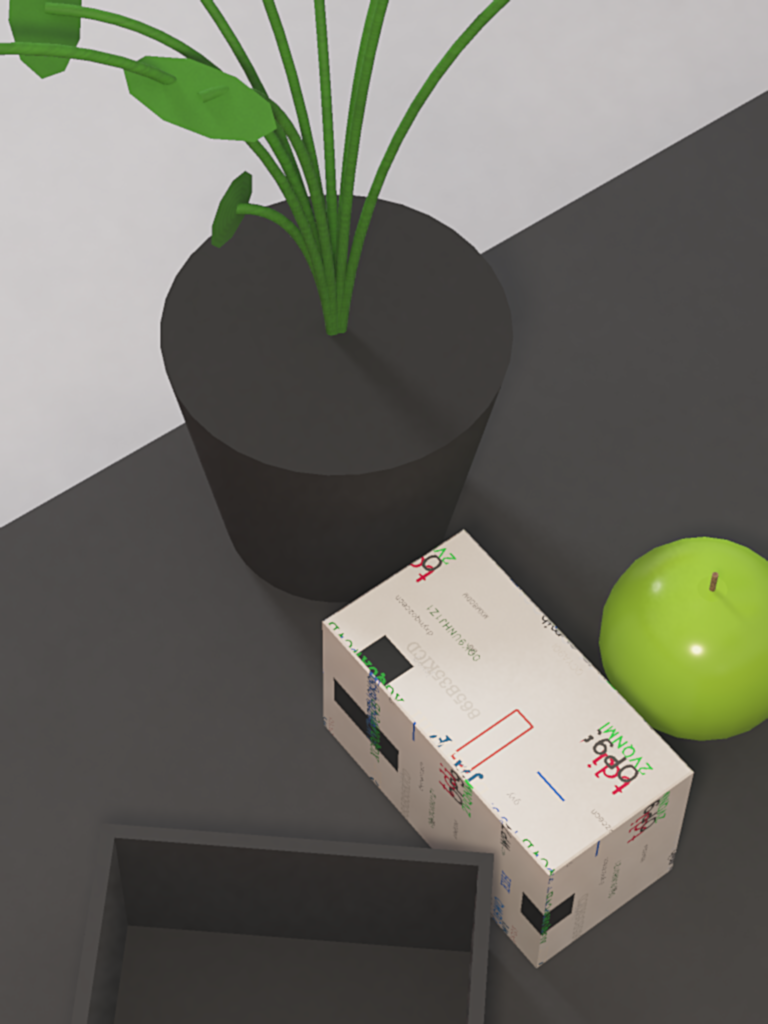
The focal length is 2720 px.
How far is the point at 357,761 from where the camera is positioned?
3.500 ft

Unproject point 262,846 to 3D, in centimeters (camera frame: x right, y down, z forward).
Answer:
(-4.3, 11.8, 96.4)

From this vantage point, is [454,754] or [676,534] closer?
[454,754]

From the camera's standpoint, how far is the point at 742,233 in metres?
1.220

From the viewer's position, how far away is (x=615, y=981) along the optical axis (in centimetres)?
101.9

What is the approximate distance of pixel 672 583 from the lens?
3.388 ft

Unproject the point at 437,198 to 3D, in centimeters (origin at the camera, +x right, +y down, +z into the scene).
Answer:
(4.2, -24.7, 214.9)

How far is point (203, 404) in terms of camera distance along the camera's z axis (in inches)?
39.95

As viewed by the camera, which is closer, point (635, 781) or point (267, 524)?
point (635, 781)

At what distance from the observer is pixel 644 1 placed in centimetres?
227.1

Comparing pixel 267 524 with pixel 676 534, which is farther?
pixel 676 534

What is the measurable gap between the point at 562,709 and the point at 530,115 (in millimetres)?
1270

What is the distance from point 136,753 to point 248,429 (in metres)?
0.147

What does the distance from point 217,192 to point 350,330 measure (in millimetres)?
1136

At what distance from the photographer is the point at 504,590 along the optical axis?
102.0 cm

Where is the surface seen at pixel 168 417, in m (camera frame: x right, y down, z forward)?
(-0.160, -0.070, 2.028)

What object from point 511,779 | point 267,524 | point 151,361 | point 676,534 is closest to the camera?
point 511,779

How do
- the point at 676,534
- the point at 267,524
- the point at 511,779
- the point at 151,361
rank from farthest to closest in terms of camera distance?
1. the point at 151,361
2. the point at 676,534
3. the point at 267,524
4. the point at 511,779

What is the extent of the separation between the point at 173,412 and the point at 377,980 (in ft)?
3.470

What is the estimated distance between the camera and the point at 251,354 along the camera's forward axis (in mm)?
1028

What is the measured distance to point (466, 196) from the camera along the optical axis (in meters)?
2.151

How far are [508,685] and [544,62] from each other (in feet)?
4.297
